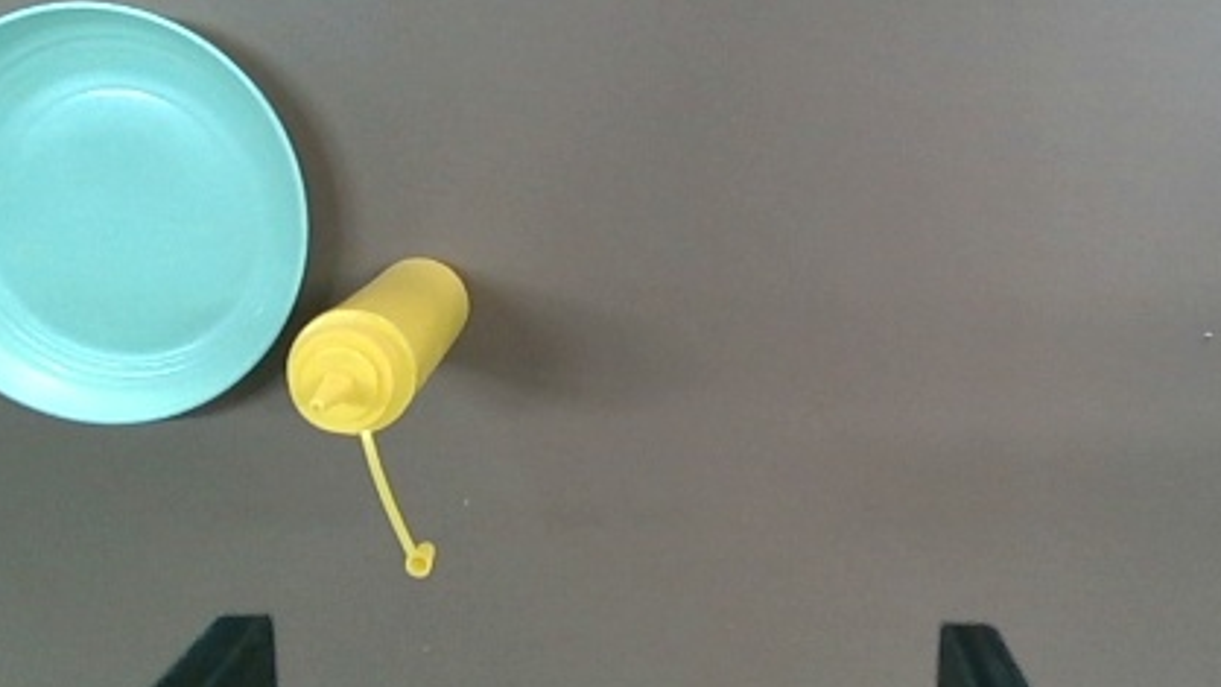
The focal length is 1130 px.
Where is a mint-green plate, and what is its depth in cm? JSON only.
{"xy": [94, 200], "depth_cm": 55.1}
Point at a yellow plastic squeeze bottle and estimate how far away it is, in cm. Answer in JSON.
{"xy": [363, 361], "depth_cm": 41.3}
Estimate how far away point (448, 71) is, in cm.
54.3
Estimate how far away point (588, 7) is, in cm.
53.8
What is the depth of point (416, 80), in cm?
54.4
